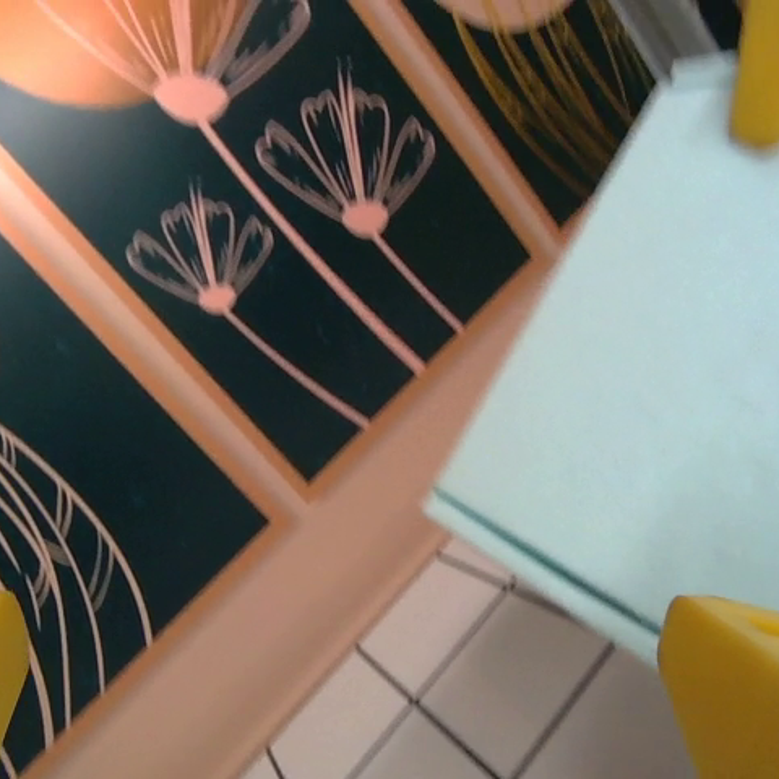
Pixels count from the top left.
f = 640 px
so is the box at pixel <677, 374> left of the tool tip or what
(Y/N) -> N.
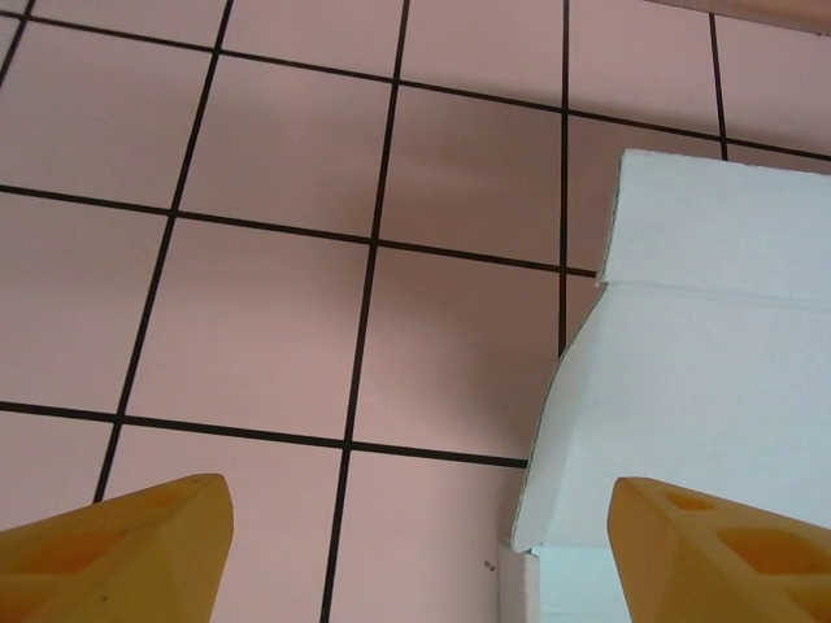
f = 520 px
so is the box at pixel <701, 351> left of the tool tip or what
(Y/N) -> N.
